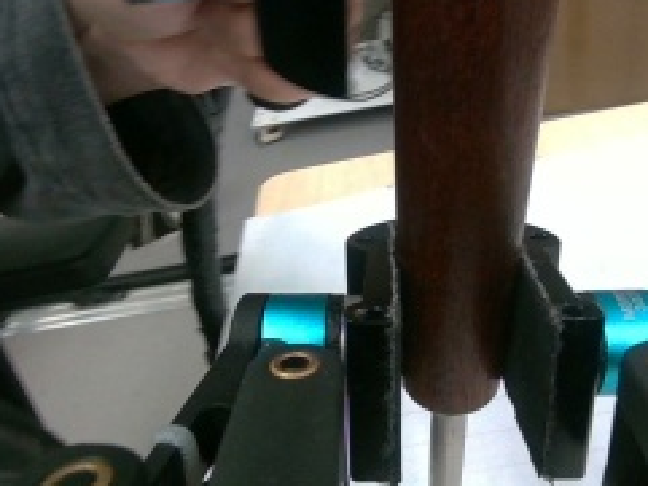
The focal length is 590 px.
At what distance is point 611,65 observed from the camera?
1717 mm

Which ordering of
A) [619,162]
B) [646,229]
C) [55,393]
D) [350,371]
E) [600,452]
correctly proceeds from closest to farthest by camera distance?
[350,371], [600,452], [646,229], [619,162], [55,393]

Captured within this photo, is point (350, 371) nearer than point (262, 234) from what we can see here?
Yes

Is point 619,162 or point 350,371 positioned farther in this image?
point 619,162

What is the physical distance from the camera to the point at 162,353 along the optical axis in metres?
1.36

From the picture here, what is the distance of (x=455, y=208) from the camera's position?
0.07 meters

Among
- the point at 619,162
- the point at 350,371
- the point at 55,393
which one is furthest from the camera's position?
the point at 55,393

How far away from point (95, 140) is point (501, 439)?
0.23 metres

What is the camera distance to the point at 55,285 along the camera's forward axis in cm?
37.6

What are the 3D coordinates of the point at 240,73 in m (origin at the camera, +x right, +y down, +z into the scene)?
(-0.028, -0.058, 0.206)

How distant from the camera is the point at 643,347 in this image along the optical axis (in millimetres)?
66

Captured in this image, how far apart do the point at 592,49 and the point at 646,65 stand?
0.19 metres

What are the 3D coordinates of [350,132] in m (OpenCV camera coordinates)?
(0.099, -0.381, 2.032)

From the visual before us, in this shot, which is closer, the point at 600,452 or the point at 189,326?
the point at 600,452

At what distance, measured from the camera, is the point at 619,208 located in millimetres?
392

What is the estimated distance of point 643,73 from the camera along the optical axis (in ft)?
5.66

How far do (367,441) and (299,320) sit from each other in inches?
0.73

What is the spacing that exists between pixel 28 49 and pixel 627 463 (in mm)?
237

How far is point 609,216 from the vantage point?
0.39 meters

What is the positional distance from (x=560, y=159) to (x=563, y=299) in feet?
1.39

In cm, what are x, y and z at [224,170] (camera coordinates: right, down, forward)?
(-32.8, -24.5, 202.4)

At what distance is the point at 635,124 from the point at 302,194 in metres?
0.30

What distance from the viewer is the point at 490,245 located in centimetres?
7.6
